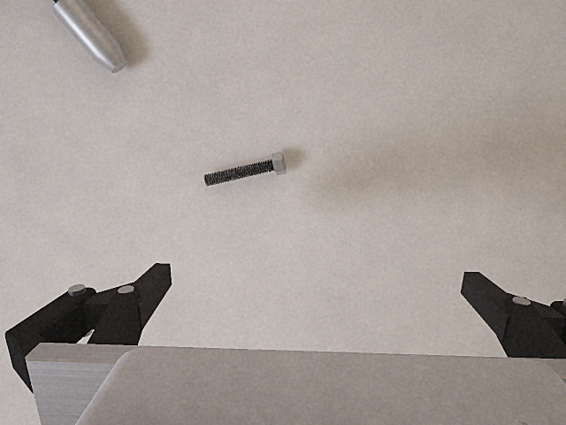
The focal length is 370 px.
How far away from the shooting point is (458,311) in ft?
0.660

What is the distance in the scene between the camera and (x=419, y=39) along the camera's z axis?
15.6 centimetres

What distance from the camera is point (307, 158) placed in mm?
176

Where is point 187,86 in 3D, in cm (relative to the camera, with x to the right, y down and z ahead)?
(-4.3, -5.7, 16.6)

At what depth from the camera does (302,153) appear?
17.5 cm

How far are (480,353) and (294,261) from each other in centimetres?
12.2

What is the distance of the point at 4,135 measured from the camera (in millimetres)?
177

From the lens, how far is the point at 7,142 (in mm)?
178

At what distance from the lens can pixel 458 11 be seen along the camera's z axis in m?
0.152

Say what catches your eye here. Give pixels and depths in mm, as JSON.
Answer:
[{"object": "bolt", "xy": [248, 170], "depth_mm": 171}, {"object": "plug", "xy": [91, 34], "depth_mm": 148}]

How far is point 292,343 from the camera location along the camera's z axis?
0.697ft

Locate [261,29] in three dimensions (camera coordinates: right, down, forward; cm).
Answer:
(-0.9, -7.8, 15.7)

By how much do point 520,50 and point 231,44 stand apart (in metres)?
0.124

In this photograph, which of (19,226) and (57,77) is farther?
(19,226)

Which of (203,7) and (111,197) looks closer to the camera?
(203,7)

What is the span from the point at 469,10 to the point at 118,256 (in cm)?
20.3

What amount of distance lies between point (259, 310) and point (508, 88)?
6.43 inches

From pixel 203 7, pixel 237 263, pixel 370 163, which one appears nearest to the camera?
pixel 203 7
